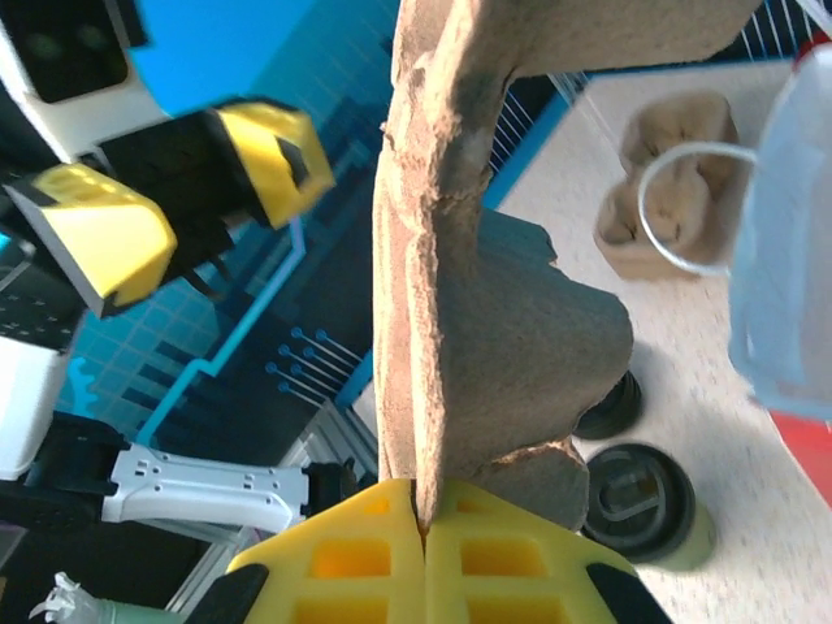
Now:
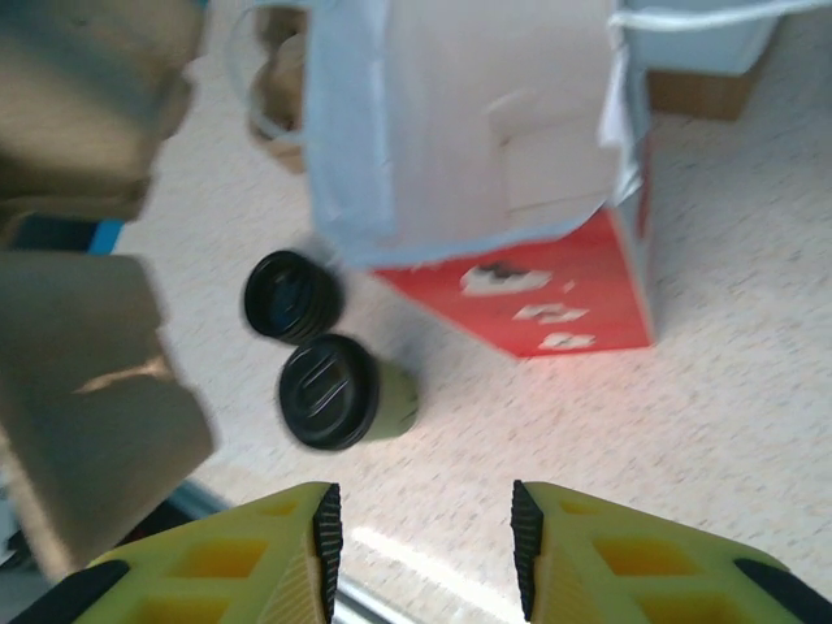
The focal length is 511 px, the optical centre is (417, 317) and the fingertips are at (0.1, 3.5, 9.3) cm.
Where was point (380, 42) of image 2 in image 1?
[808, 192]
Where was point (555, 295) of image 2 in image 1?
out of view
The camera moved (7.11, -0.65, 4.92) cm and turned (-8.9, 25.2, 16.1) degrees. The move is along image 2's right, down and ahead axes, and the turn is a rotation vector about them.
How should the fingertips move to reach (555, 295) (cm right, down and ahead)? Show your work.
In image 1: out of view, so can't triangulate
Depth by eye ~ 24.9 cm
Right of the camera = (x - centre x) * depth / focal length = (555 - 417) * 24.9 / 511 = 6.7 cm
Down from the camera = (y - centre y) * depth / focal length = (295 - 317) * 24.9 / 511 = -1.1 cm
Offset = (right, down, depth) - fingertips = (6.7, -1.1, 24.9) - (0.1, 3.5, 9.3) = (6.6, -4.6, 15.6) cm
Between the fingers? no
